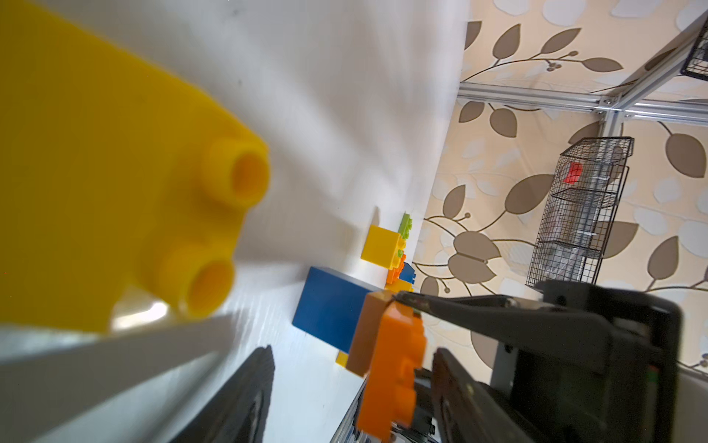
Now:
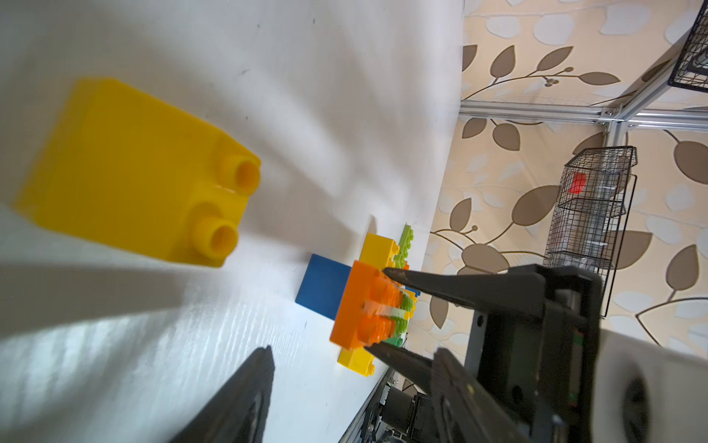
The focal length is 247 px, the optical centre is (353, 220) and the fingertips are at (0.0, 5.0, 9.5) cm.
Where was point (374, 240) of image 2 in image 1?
[378, 234]
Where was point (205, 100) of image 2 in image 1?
[180, 50]
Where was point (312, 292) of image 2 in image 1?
[311, 318]
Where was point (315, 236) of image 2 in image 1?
[314, 240]
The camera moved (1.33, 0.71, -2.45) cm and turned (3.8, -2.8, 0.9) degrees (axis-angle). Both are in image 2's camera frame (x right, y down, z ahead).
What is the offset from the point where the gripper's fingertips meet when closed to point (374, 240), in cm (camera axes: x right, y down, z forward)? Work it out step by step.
Same point in image 1: (378, 234)
Lens distortion: small
Without the rotation = (378, 234) rotated by (-3.8, 2.8, -0.9) degrees = (391, 250)
Parallax in x = 391 - 374 = 17 px
Pixels from centre = 391 - 353 = 38 px
Depth = (focal length · move right - pixels from centre · move ahead) / parallax = (247 · 1.33 - 38 · (-2.45)) / 17 = (328.51 - (-93.1)) / 17 = 421.61 / 17 = 24.8 cm
Right of the camera = (x - centre x) · depth / focal length = (374 - 353) · 24.8 / 247 = 2.1 cm
Down from the camera = (y - centre y) · depth / focal length = (240 - 220) · 24.8 / 247 = 2.0 cm
From the fingertips = (right, down, depth) - fingertips = (2.1, 2.0, 24.8) - (0.0, 5.0, 9.5) = (2.1, -3.0, 15.3) cm
Is that point where the fingertips would close? no
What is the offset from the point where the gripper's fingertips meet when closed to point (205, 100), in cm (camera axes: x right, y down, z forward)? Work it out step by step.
Same point in image 1: (180, 50)
Lens distortion: small
Without the rotation = (180, 50) rotated by (-3.8, 2.8, -0.9) degrees = (202, 80)
Parallax in y = 80 - 100 = -20 px
Pixels from centre = 80 - 220 = -140 px
Depth = (focal length · move down - pixels from centre · move ahead) / parallax = (247 · 0.71 - (-140) · (-2.45)) / (-20) = (175.37 - 343) / (-20) = -167.63 / (-20) = 8.4 cm
Right of the camera ≈ -5.0 cm
Down from the camera ≈ -3.8 cm
From the fingertips = (right, down, depth) - fingertips = (-5.0, -3.8, 8.4) - (0.0, 5.0, 9.5) = (-5.0, -8.8, -1.1) cm
Is that point where the fingertips would close? no
